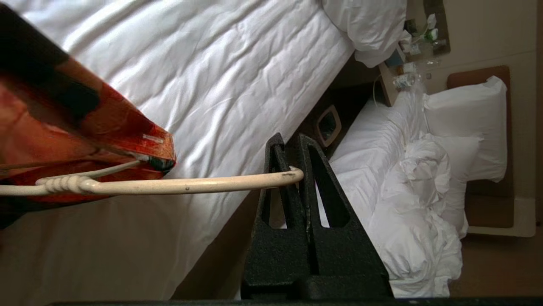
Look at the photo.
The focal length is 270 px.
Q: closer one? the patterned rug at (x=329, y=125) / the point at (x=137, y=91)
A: point at (x=137, y=91)
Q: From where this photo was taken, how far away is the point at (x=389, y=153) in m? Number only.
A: 1.33
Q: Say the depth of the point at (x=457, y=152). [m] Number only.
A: 1.67
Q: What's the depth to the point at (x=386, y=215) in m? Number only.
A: 1.10
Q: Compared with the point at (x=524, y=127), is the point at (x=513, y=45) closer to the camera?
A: yes
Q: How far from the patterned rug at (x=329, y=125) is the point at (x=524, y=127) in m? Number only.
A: 1.25
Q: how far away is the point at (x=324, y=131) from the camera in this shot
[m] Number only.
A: 1.47
